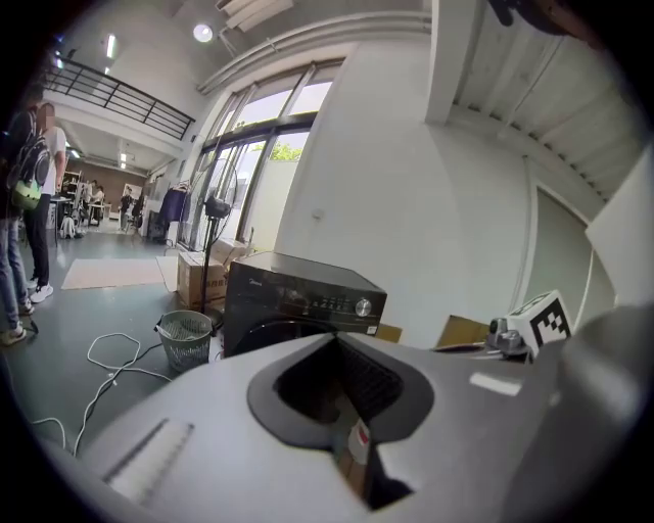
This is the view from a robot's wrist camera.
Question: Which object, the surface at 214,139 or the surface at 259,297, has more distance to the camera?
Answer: the surface at 214,139

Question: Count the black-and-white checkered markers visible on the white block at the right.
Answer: There is one black-and-white checkered marker.

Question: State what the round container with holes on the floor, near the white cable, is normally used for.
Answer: Holding laundry or waste

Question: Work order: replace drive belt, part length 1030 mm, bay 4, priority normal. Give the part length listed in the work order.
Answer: 1030 mm

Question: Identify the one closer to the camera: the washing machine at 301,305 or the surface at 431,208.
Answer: the washing machine at 301,305

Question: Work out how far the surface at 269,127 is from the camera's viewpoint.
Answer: 1.882 metres

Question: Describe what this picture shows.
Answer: A fisheye view from a gripper shows a large indoor space with a dark front-loading appliance, cardboard boxes, a basket, cables on a grey floor, tall windows and people on the left.

